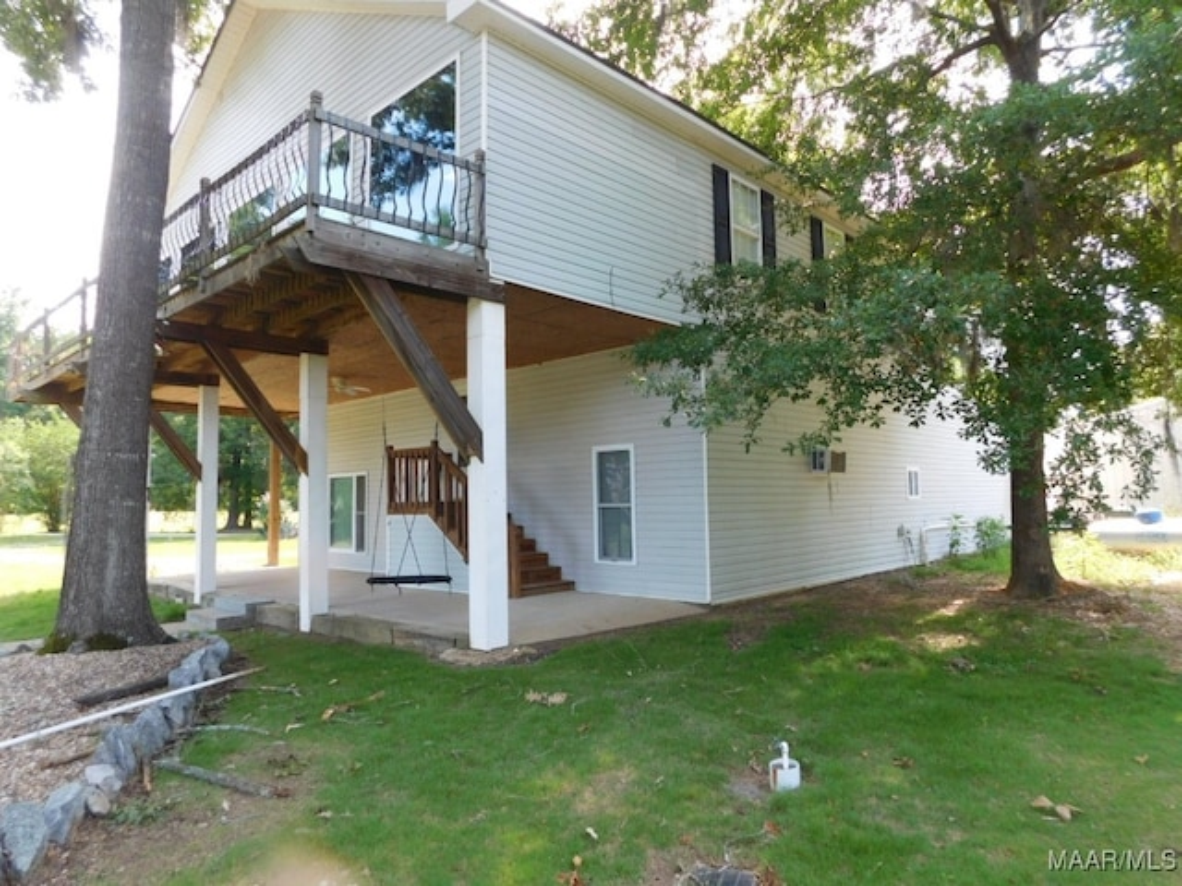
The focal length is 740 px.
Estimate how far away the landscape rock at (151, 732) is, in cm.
423.8
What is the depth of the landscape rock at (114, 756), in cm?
383.6
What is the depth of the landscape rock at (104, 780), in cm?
358.4
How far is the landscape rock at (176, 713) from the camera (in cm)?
470.7
